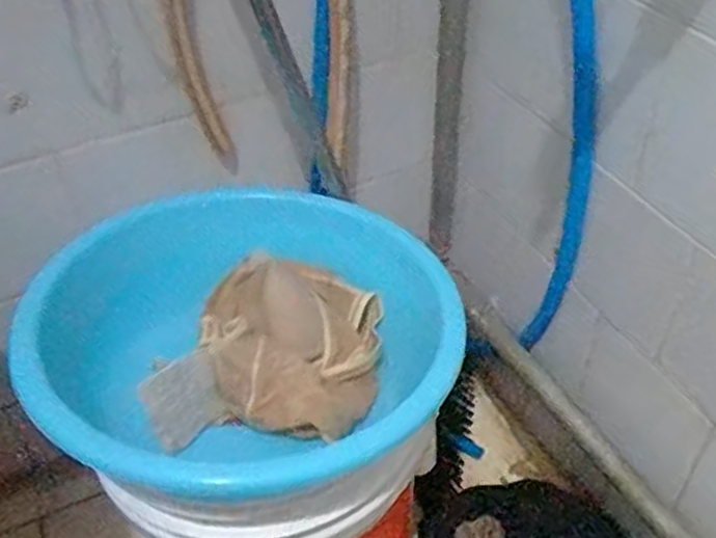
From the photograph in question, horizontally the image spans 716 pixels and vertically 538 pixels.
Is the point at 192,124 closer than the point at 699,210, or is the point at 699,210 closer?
the point at 699,210

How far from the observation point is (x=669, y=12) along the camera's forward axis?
1.755ft

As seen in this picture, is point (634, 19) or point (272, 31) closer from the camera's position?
point (634, 19)

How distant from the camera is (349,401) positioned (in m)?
0.629

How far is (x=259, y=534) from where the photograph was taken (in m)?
0.554

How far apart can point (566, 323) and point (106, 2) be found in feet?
1.810

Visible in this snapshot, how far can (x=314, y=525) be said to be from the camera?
56.6 centimetres

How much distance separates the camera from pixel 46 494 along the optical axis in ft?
2.928

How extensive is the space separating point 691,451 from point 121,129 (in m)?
0.619

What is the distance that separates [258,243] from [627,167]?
34.3cm

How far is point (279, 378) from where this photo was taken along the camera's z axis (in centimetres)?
61.2

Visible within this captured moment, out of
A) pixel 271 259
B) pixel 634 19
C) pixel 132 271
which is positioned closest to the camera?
pixel 634 19

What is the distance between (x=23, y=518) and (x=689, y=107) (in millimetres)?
835

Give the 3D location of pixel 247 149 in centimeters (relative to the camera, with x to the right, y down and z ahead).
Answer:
(-11.9, -12.9, 79.9)

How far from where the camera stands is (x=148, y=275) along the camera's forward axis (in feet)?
2.197

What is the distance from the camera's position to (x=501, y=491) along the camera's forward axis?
2.894 ft

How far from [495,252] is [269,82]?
0.327m

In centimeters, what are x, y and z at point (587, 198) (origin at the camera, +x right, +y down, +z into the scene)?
(21.2, -6.5, 68.6)

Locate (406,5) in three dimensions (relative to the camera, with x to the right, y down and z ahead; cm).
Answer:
(5.1, -27.7, 78.3)

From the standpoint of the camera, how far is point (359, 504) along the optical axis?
575 mm

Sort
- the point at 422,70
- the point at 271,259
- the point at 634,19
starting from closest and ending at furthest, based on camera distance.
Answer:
the point at 634,19 → the point at 271,259 → the point at 422,70

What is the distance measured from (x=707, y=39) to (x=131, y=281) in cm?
49.7

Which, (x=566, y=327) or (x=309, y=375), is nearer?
(x=309, y=375)
